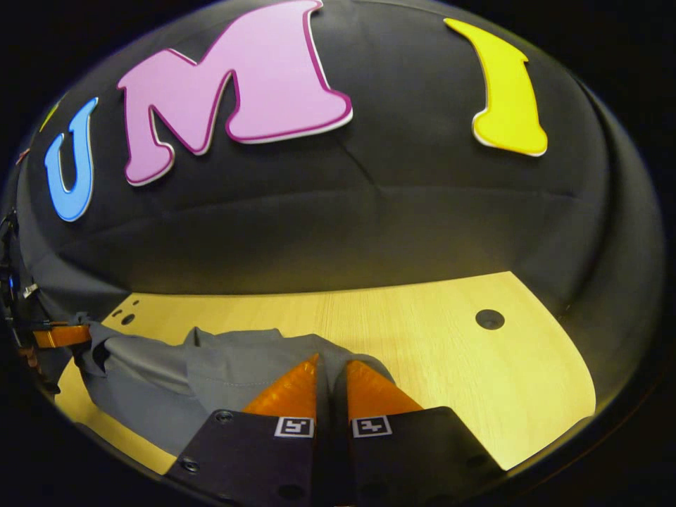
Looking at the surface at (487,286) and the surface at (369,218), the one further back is the surface at (487,286).
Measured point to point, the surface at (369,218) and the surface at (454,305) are 0.242 m apart.
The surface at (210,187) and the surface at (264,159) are 0.097 m apart.
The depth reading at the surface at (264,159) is 0.258 m.
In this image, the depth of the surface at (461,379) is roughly 0.229 m.
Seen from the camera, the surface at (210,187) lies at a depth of 0.278 m.
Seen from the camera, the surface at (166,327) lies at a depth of 0.391 m.
